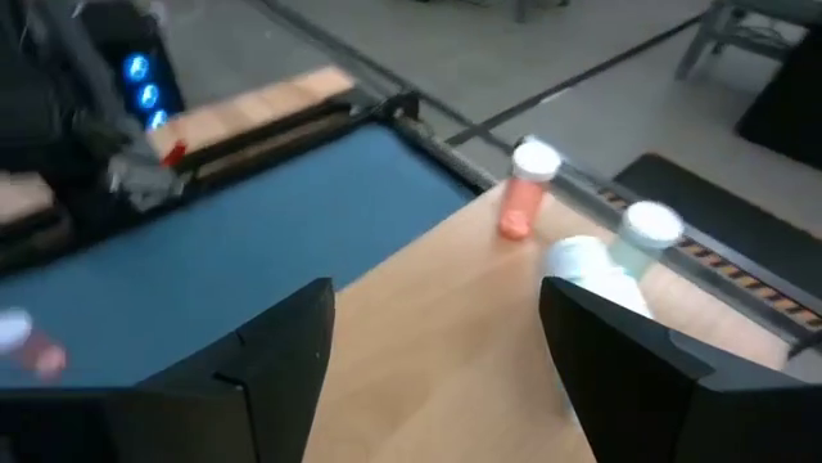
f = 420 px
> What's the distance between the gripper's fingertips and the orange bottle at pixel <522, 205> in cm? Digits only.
16.1
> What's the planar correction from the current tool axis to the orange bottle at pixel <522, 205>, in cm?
right by 5.8 / down by 2.0
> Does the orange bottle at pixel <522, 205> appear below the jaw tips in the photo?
no
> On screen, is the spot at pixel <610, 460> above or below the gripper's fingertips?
below
